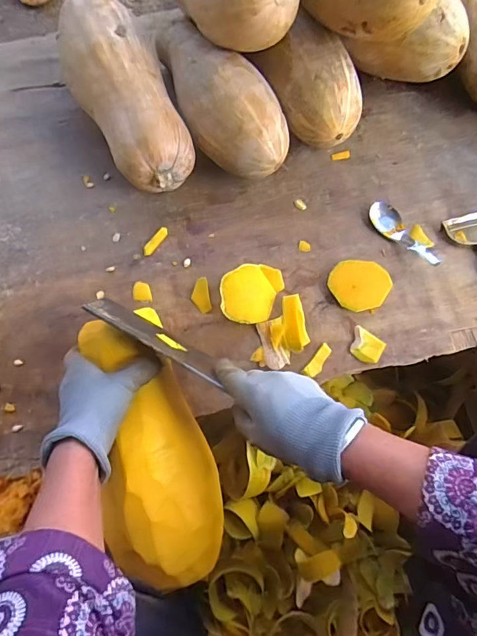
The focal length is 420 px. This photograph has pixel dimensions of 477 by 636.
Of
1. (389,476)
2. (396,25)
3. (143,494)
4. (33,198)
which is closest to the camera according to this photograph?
(389,476)

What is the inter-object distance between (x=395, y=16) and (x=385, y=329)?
0.359 m

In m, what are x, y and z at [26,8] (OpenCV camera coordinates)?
(-0.648, -0.947, 1.297)

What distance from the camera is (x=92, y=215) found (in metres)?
0.609

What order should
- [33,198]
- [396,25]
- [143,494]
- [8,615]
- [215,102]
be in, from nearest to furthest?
1. [8,615]
2. [143,494]
3. [396,25]
4. [215,102]
5. [33,198]

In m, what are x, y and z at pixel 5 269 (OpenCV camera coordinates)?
(-0.319, -0.067, 0.580)

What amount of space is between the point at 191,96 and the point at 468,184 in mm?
410

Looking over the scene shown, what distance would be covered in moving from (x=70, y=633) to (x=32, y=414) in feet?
1.018

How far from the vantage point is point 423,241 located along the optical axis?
56.7cm

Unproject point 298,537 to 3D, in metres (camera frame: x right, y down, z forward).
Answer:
(0.081, 0.292, 0.565)

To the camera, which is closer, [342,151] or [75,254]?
[75,254]

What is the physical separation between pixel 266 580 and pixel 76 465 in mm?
424

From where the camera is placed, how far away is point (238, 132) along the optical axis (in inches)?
21.42

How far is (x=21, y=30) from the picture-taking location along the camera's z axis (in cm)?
126.1

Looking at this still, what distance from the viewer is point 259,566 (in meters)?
0.624

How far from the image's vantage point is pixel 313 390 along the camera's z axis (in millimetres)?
377

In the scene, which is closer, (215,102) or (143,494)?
(143,494)

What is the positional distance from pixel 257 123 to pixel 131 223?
217 millimetres

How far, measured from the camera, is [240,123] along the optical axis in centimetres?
54.0

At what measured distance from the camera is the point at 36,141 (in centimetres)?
66.6

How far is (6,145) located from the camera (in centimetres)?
66.0

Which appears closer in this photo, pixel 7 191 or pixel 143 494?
pixel 143 494

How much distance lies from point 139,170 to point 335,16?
30.6 cm
